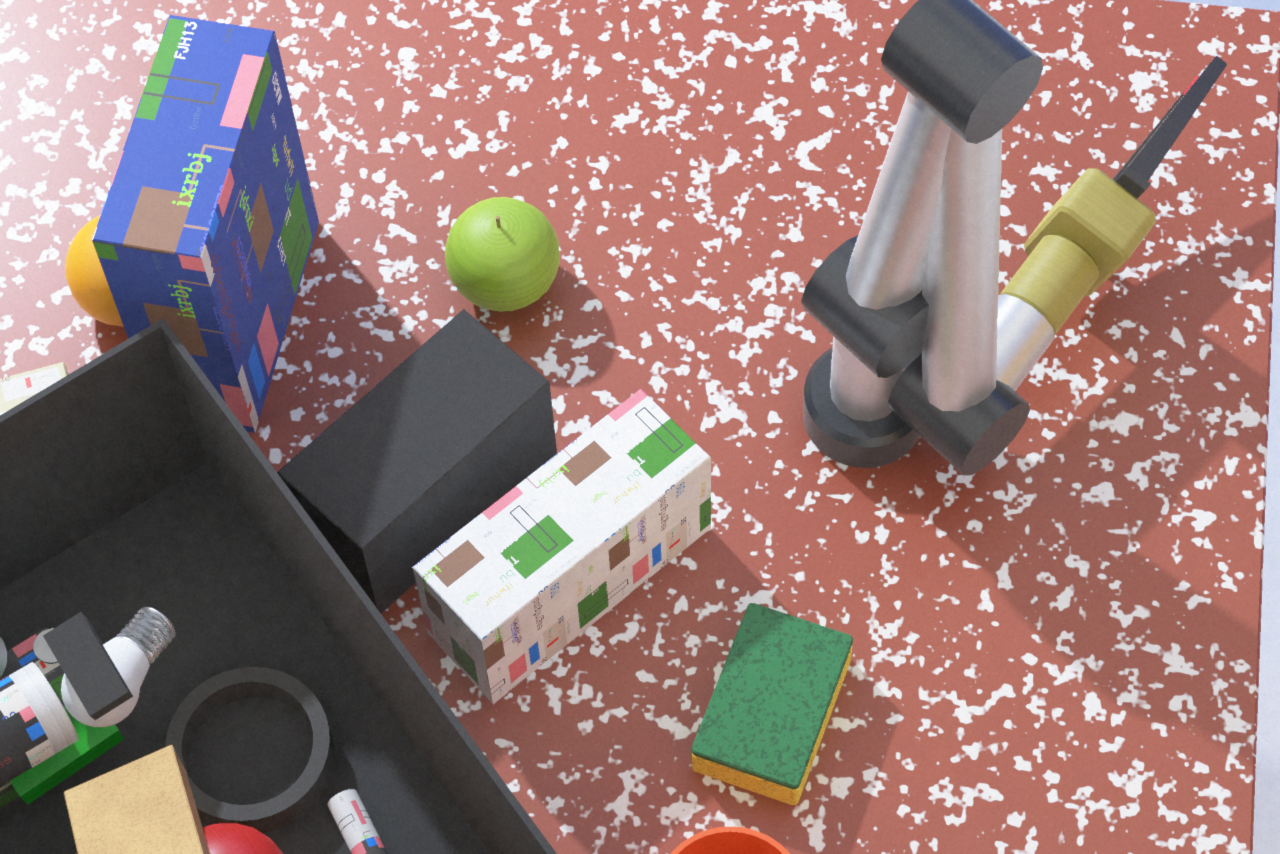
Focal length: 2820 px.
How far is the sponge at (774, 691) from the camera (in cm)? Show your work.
Actual size ≈ 10.5 cm
Edge pixels: (740, 786), (802, 619)
Size in pixels = √((802 - 740)² + (786 - 619)²) = 178 px
Distance = focal length × actual size / size in pixels = 2820 × 10.5 / 178 = 166.3 cm
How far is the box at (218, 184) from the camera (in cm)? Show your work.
Actual size ≈ 18.3 cm
Edge pixels: (174, 332), (265, 30)
Size in pixels = √((265 - 174)² + (332 - 30)²) = 315 px
Distance = focal length × actual size / size in pixels = 2820 × 18.3 / 315 = 163.8 cm
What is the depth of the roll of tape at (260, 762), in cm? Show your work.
Actual size ≈ 9.9 cm
Edge pixels: (218, 674), (290, 823)
Size in pixels = √((290 - 218)² + (823 - 674)²) = 165 px
Distance = focal length × actual size / size in pixels = 2820 × 9.9 / 165 = 169.2 cm
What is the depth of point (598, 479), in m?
1.620
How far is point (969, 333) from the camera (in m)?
1.598
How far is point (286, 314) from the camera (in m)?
1.774
